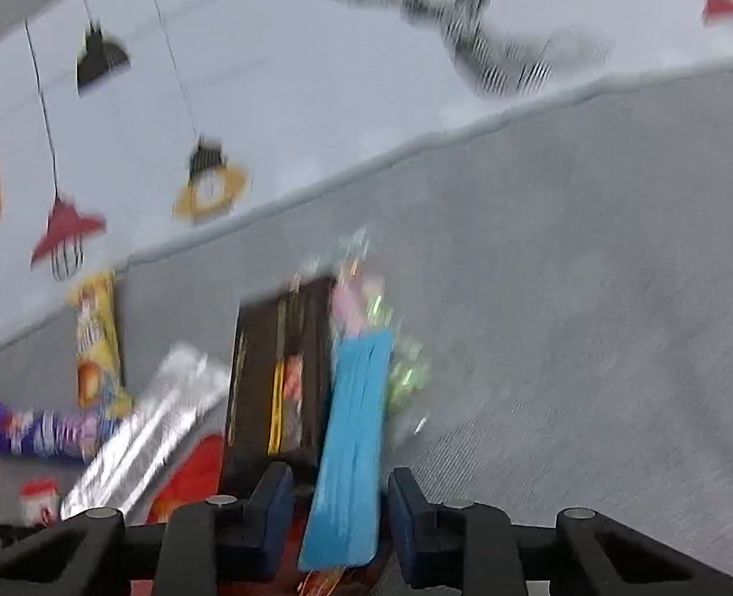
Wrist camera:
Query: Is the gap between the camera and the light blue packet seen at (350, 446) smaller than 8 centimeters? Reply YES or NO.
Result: NO
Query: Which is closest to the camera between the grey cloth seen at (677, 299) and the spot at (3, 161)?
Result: Closer: the grey cloth seen at (677, 299)
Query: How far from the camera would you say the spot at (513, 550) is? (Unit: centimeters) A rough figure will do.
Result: I'd estimate 8 centimeters.
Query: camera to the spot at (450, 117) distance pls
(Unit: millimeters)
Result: Looks like 368 millimeters.
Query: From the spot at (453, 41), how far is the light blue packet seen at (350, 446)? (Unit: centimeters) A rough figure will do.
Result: Somewhere around 35 centimeters.
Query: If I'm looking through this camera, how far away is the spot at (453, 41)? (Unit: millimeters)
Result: The spot at (453, 41) sits about 397 millimeters away.
